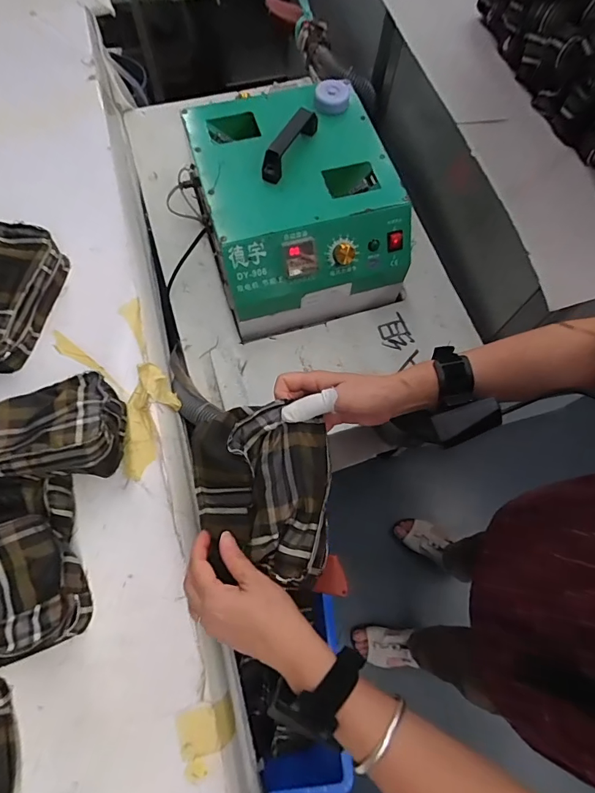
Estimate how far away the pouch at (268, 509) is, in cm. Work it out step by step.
Endpoints: (282, 403), (282, 587)
True span ~ 18.9 cm
Span in the image = 587 - 403 = 184 px
Focal length ~ 430 px
Depth = focal length * true span / span in the image = 430 * 18.9 / 184 = 44.2 cm
